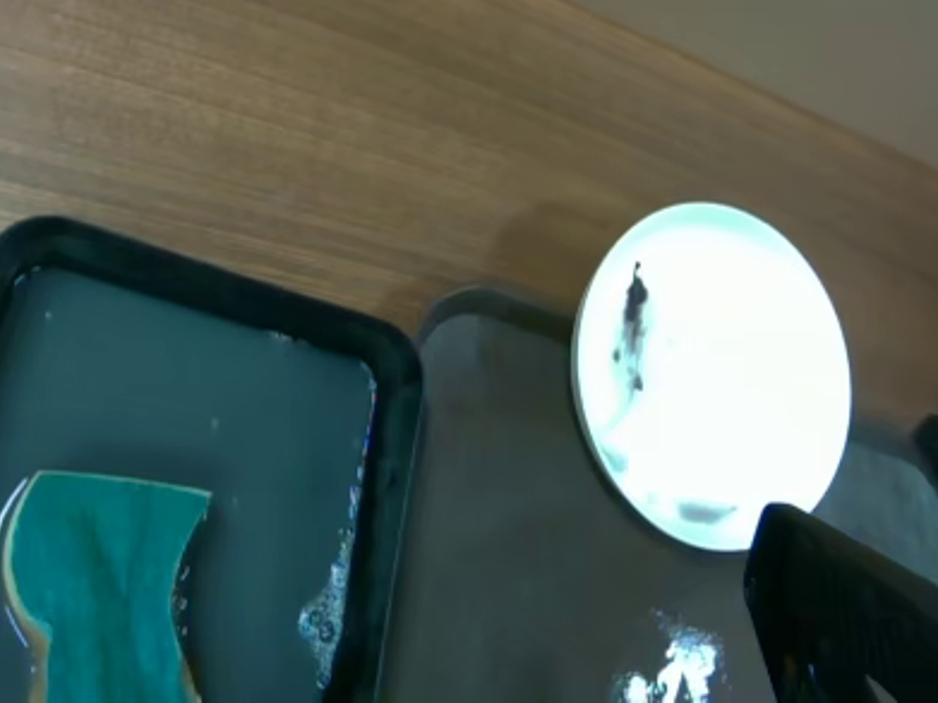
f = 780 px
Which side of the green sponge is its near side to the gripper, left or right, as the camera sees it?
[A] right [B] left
[A]
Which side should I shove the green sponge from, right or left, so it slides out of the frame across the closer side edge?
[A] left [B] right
[B]
